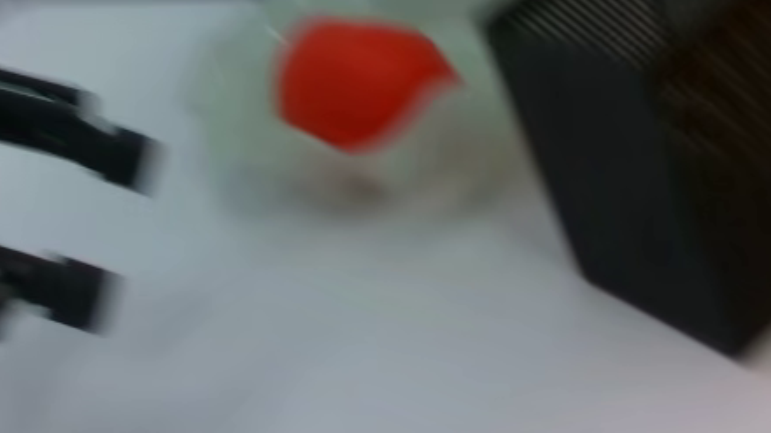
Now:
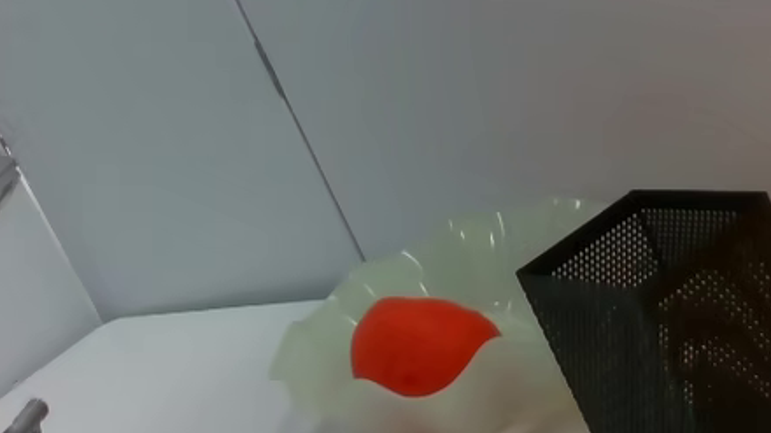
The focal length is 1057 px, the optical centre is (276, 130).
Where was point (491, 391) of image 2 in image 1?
[438, 143]
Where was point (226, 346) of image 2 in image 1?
[145, 52]
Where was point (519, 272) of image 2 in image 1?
[486, 28]
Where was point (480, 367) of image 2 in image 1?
[428, 120]
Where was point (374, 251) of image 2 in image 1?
out of view
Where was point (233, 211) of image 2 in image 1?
out of view
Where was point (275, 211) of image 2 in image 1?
out of view
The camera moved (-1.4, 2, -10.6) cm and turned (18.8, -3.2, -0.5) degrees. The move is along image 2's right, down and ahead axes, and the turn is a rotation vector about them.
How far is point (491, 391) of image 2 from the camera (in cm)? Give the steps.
Match in image 1: (438, 143)
Lens distortion: small
Corrected for the turn = (438, 143) rotated by (-18.8, 3.2, 0.5) degrees = (510, 508)
Shift in y = 508 − 391 = 117 px
Pixels from centre = 508 − 130 = 378 px
Depth = (focal length × move down − pixels from centre × move ahead) / shift = (1057 × 2 − 378 × (-10.6)) / 117 = (2114 − (-4006.8)) / 117 = 6120.8 / 117 = 52.3 cm
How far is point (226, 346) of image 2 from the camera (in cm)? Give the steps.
Match in image 1: (145, 52)
Lens distortion: small
Corrected for the turn = (145, 52) rotated by (-18.8, 3.2, 0.5) degrees = (201, 404)
Shift in y = 404 − 346 = 58 px
Pixels from centre = 404 − 130 = 274 px
Depth = (focal length × move down − pixels from centre × move ahead) / shift = (1057 × 2 − 274 × (-10.6)) / 58 = (2114 − (-2904.4)) / 58 = 5018.4 / 58 = 86.5 cm
